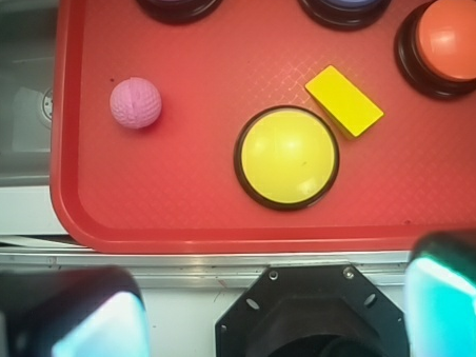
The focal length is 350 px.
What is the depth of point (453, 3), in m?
0.292
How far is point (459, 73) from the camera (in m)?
0.292
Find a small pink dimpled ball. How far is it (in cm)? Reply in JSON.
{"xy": [135, 102], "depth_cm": 28.6}
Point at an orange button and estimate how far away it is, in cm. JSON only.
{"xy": [453, 43], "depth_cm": 29.0}
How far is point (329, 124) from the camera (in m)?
0.315
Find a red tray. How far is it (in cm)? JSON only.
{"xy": [435, 191], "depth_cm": 31.3}
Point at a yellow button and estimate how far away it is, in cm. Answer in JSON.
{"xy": [288, 157], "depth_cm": 28.1}
